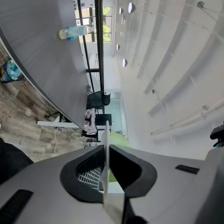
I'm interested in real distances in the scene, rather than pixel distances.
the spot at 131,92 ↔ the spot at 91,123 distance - 11.9 ft.
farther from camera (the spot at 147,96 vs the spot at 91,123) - The spot at 147,96.
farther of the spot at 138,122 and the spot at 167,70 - The spot at 138,122.
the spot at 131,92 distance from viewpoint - 14.6 ft.
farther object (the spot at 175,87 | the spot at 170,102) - The spot at 170,102.
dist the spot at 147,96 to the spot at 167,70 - 5.6 ft.
